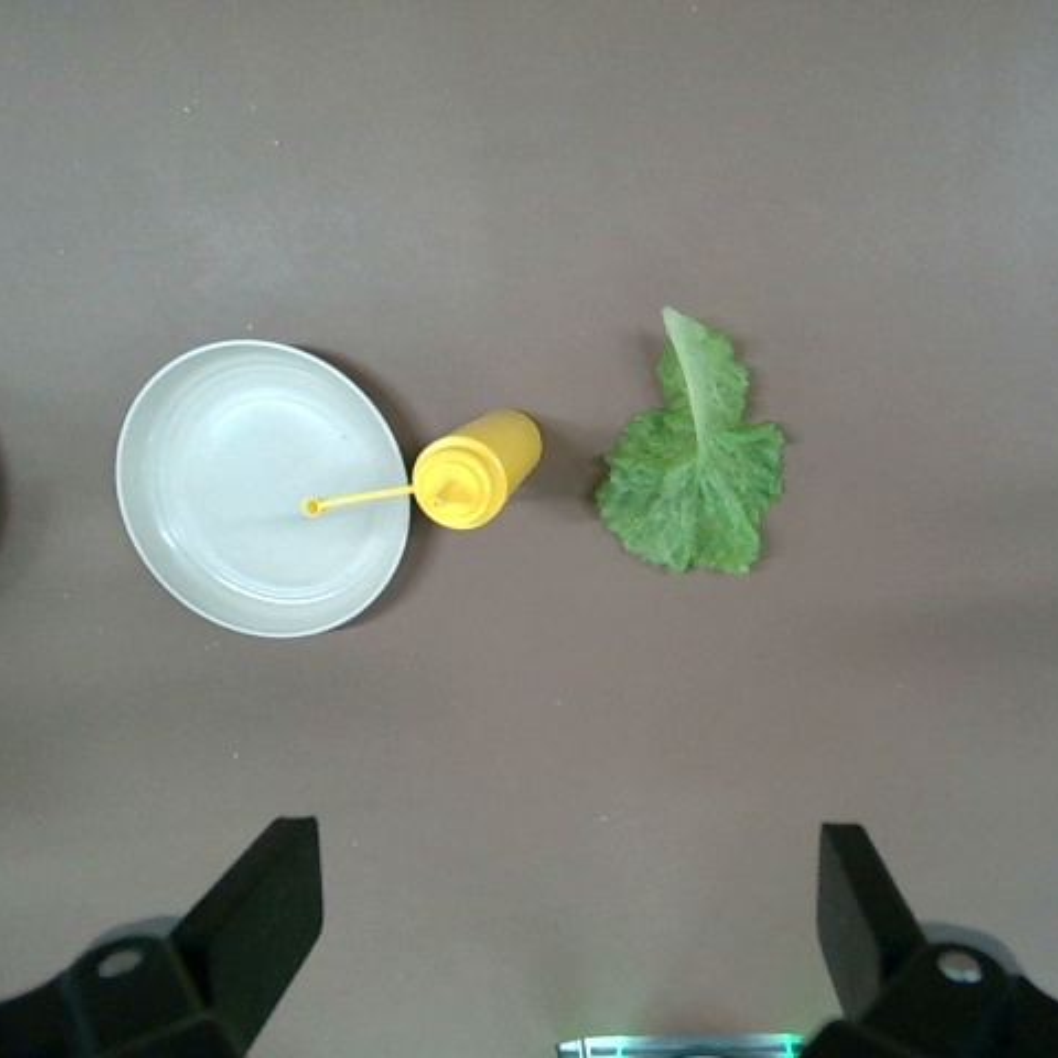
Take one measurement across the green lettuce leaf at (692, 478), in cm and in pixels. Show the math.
True span ≈ 14.0 cm
Edges: (659, 566), (738, 362)
Span in the image = sqrt((738 - 659)^2 + (566 - 362)^2) = 219 px
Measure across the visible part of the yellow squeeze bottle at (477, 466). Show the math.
True span ≈ 4.3 cm
Edges: (447, 436), (508, 497)
Span in the image = sqrt((508 - 447)^2 + (497 - 436)^2) = 86 px
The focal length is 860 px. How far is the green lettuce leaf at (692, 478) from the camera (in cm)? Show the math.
Distance = focal length * true span / span in the image = 860 * 14.0 / 219 = 55.0 cm
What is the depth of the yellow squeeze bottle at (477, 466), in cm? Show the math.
Distance = focal length * true span / span in the image = 860 * 4.3 / 86 = 43.0 cm
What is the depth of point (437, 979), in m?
0.668
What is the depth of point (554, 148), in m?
0.515
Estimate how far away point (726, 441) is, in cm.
53.4
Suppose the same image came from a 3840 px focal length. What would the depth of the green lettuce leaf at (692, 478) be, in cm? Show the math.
Distance = focal length * true span / span in the image = 3840 * 14.0 / 219 = 245.5 cm
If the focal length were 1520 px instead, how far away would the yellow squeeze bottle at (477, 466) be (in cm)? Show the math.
Distance = focal length * true span / span in the image = 1520 * 4.3 / 86 = 76.0 cm
